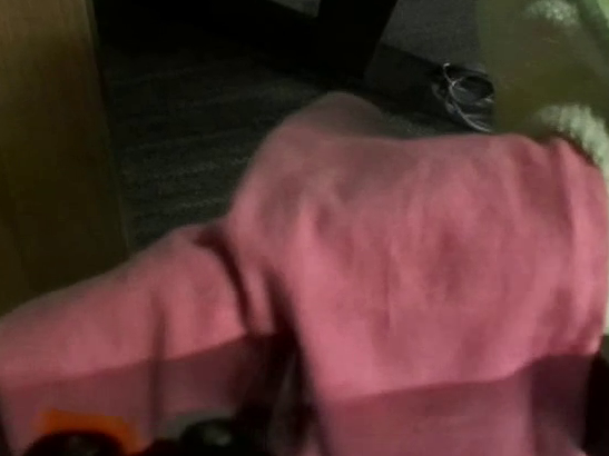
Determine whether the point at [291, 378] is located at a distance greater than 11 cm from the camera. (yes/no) Yes.
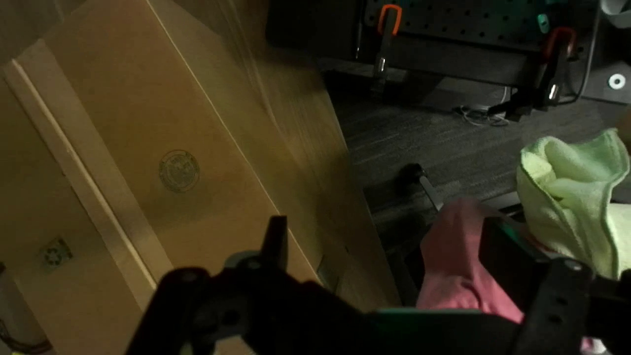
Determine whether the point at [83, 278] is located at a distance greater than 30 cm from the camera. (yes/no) Yes.
